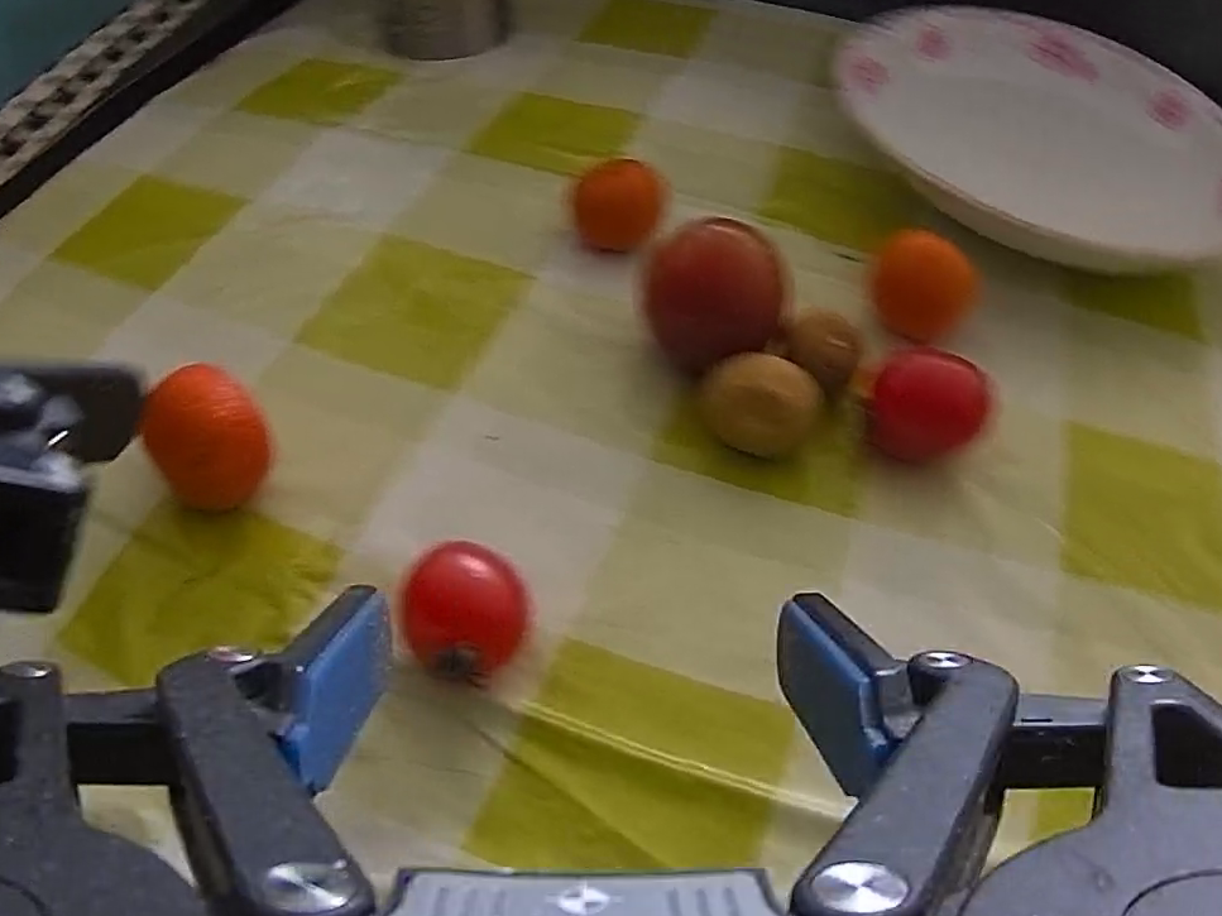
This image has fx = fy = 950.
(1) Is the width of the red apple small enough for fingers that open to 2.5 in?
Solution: Yes.
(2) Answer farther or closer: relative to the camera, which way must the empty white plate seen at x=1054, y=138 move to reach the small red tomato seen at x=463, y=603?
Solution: Closer.
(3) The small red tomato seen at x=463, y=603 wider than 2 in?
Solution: No.
